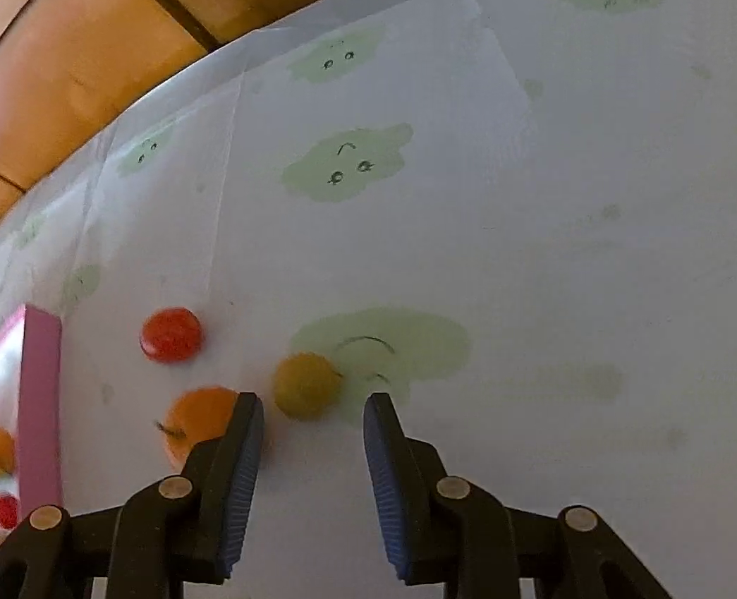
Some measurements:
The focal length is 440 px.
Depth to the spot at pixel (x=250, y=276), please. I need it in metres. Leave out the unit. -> 0.198
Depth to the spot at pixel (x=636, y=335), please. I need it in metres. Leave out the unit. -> 0.123
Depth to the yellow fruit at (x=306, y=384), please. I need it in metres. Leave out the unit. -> 0.146
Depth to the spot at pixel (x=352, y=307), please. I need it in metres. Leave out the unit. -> 0.170
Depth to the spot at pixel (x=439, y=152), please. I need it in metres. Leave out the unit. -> 0.181
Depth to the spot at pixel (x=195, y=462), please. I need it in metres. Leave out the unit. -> 0.085
